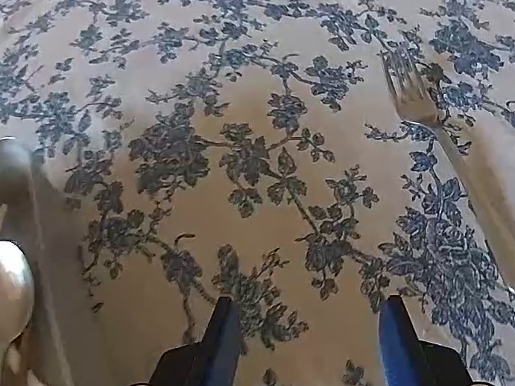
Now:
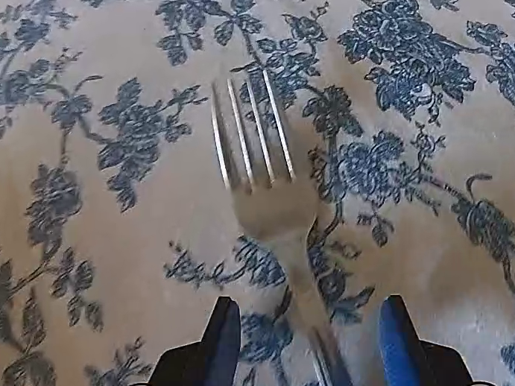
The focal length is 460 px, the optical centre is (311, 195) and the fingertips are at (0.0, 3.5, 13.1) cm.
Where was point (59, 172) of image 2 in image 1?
[286, 96]
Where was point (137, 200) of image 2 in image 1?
[341, 108]
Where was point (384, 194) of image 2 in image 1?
[467, 106]
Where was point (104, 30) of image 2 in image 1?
[290, 32]
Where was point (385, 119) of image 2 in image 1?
[462, 76]
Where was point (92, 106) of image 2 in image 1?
[298, 67]
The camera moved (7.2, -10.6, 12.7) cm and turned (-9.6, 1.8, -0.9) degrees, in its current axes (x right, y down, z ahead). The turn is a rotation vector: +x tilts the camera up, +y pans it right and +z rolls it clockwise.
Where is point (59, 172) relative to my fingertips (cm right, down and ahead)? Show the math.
In image 1: (286, 96)
Lens distortion: too large to triangulate
Depth by eye ~ 15.6 cm
Right of the camera ~ -9.6 cm
Down from the camera ~ -0.9 cm
Offset = (right, down, depth) - fingertips = (-9.6, -0.9, 15.6) - (0.0, 3.5, 13.1) = (-9.6, -4.4, 2.5) cm
Between the fingers? no
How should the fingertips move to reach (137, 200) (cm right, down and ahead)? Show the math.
In image 1: (341, 108)
Lens distortion: small
Without the rotation = (341, 108) rotated by (9.6, -1.8, 0.9) degrees = (330, 25)
Disparity in x = 330 - 137 = 193 px
Pixels from centre = 330 - 311 = 19 px
Depth = (focal length * move right - pixels from centre * move ahead) / disparity = (460 * 7.2 - 19 * 12.7) / 193 = (3312 - 241.3) / 193 = 3070.7 / 193 = 15.9 cm
Right of the camera ~ -6.4 cm
Down from the camera ~ 0.2 cm
Offset = (right, down, depth) - fingertips = (-6.4, 0.2, 15.9) - (0.0, 3.5, 13.1) = (-6.4, -3.3, 2.8) cm
Between the fingers? no
